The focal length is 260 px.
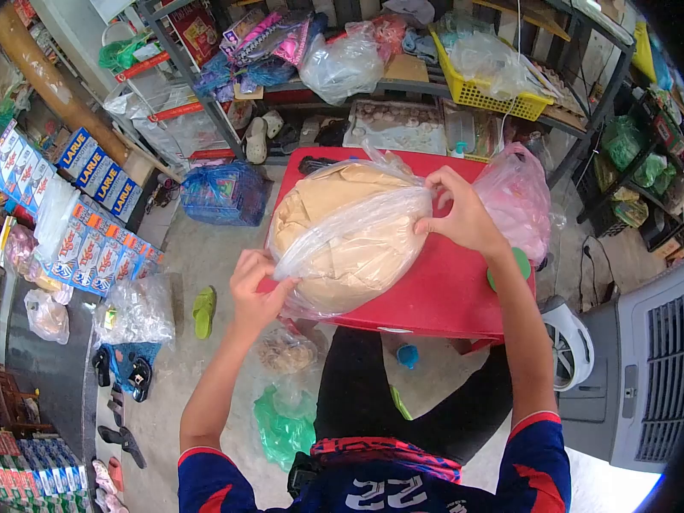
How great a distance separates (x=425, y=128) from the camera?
1.025 metres

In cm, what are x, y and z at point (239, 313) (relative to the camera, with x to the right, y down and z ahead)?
(-14.8, 8.4, 35.8)

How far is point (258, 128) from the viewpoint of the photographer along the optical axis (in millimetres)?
1093

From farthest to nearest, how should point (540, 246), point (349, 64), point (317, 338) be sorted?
point (317, 338), point (349, 64), point (540, 246)

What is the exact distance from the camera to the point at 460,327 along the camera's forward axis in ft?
1.643

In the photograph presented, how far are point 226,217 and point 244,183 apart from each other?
6.50 inches

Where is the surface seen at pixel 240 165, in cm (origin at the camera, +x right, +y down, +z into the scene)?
(-41.6, -38.1, 99.5)

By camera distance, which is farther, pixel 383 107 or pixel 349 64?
pixel 383 107

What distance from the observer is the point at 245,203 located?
1.044 metres

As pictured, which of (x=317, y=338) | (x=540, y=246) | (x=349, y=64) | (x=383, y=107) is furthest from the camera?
(x=383, y=107)

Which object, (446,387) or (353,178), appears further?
(446,387)

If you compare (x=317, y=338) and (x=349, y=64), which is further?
(x=317, y=338)

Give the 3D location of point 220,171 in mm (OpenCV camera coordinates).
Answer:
(-487, -348, 949)

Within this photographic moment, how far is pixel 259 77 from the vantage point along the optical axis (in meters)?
0.664

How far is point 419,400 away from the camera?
832mm

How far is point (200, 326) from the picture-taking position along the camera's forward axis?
3.201ft

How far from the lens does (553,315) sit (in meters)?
0.626

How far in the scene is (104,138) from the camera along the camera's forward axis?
88.5 cm

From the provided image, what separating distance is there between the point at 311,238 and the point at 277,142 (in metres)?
0.950

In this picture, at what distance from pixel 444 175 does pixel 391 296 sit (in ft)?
0.832

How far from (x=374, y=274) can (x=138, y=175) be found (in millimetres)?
1524

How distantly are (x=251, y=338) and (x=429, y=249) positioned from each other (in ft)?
1.181

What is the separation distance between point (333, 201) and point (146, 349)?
1232mm
